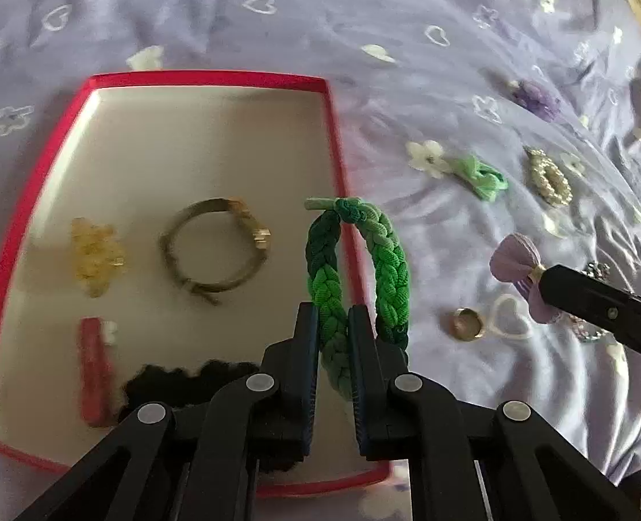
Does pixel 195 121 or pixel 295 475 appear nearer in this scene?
pixel 295 475

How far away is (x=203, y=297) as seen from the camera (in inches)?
7.58

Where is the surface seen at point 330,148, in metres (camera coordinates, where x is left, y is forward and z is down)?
(-0.007, 0.246, -0.080)

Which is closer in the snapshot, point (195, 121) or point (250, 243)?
point (250, 243)

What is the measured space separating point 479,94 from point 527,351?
1.025ft

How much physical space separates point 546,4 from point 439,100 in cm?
39.2

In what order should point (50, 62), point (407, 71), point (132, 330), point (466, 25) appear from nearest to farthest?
point (132, 330) → point (50, 62) → point (407, 71) → point (466, 25)

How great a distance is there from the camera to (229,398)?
3.02 inches

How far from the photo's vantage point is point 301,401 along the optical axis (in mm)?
78

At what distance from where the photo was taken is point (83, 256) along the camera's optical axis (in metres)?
0.164

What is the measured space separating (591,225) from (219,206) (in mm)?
388

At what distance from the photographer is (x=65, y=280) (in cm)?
17.7

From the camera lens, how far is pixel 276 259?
0.699 feet

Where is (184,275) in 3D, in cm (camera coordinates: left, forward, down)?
(7.7, 19.2, 0.9)

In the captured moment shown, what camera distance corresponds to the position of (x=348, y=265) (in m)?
0.204

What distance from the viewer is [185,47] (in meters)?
0.289

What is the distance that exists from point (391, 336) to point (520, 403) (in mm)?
58

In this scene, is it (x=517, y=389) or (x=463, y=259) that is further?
(x=463, y=259)

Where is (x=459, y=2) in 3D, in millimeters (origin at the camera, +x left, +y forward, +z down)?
(-217, 417, -399)

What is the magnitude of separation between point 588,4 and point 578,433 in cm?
74.4

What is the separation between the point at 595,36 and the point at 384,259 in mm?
753

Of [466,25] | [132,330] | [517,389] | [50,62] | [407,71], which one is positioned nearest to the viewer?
[132,330]

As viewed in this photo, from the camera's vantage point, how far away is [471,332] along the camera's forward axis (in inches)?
8.50
